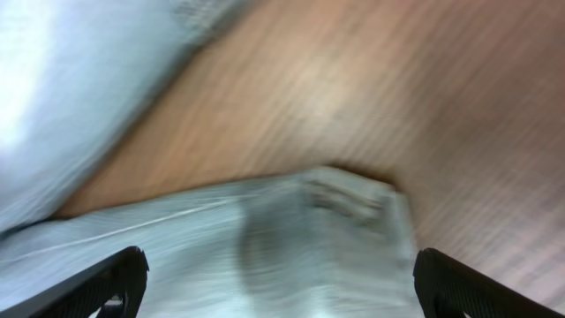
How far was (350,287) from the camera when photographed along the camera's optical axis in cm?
15.5

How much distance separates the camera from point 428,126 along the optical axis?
0.131m

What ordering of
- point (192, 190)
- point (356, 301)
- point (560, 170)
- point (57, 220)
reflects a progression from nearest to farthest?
1. point (560, 170)
2. point (356, 301)
3. point (192, 190)
4. point (57, 220)

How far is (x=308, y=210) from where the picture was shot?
0.511ft

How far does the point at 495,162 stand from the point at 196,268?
6.96 inches

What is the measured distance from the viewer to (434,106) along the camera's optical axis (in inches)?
5.06

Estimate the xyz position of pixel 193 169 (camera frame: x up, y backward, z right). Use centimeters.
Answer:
(-0.7, -17.8, -5.3)

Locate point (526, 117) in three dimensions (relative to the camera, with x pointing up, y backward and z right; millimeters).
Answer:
(17, -118, 103)

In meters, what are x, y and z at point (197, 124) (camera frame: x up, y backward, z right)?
(0.020, -0.172, -0.050)

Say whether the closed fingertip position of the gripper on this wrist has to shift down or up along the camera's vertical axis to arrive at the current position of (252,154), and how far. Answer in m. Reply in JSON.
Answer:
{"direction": "up", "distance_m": 0.037}

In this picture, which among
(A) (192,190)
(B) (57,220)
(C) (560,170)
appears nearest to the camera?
(C) (560,170)

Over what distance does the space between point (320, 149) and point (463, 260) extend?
8.5 cm

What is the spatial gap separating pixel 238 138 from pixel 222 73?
1.48 inches

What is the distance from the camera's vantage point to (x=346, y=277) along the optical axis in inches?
6.07

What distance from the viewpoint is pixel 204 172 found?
0.175 meters

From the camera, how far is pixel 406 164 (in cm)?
13.6

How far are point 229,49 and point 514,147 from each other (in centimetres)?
14.5

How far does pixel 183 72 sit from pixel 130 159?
0.072m

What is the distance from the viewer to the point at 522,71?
0.116 metres

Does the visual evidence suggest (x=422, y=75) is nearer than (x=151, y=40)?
Yes

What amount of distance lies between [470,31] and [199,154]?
0.150 meters

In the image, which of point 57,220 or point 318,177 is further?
point 57,220

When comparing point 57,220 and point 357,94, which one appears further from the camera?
point 57,220

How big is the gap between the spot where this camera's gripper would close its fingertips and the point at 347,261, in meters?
0.071

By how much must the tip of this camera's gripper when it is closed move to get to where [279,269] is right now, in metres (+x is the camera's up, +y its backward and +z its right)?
(-0.031, -0.072, 0.000)

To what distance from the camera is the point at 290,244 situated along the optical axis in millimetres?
162

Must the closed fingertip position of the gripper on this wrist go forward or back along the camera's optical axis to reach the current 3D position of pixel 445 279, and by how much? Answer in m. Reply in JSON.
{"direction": "back", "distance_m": 0.017}
